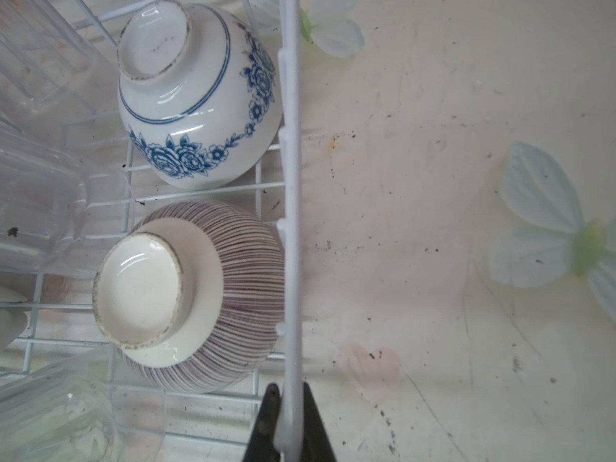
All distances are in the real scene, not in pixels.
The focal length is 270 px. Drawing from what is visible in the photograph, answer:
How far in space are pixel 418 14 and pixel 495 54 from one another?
0.200ft

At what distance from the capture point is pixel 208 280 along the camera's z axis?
4.84 inches

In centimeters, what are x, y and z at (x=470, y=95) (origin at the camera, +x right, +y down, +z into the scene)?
(10.8, -8.4, 19.2)

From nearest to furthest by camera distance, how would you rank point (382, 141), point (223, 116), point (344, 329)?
point (223, 116) → point (344, 329) → point (382, 141)

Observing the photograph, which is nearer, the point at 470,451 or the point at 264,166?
the point at 470,451

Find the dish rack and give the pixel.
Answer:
[292,160]

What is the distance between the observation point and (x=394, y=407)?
0.525 ft

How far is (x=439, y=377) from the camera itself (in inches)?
6.29

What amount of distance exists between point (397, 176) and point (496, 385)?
5.11 inches

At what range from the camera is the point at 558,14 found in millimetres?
193

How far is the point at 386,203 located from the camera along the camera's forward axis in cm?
18.6

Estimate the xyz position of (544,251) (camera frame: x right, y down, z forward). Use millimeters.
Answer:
(137, 12, 165)

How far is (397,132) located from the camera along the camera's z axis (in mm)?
195

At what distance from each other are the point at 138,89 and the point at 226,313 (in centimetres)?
12.1

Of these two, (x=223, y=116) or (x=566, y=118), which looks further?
(x=566, y=118)

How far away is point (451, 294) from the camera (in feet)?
0.551

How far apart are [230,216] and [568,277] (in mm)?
192

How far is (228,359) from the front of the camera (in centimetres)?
12.5
